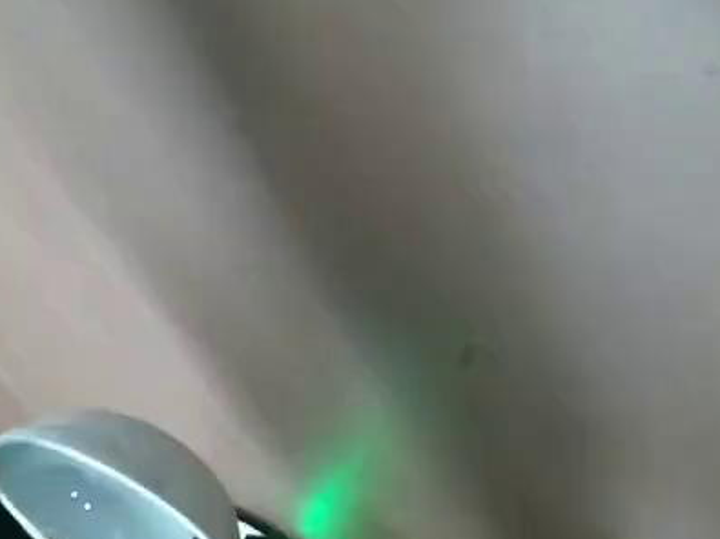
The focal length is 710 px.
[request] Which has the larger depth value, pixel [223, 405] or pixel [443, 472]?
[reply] pixel [223, 405]
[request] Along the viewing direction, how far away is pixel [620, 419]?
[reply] 37.7 cm
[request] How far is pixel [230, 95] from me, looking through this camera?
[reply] 34.6 cm
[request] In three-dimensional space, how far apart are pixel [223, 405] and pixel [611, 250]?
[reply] 36.2 cm
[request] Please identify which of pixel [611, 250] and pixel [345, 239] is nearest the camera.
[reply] pixel [611, 250]
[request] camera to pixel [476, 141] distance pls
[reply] 30.5 cm
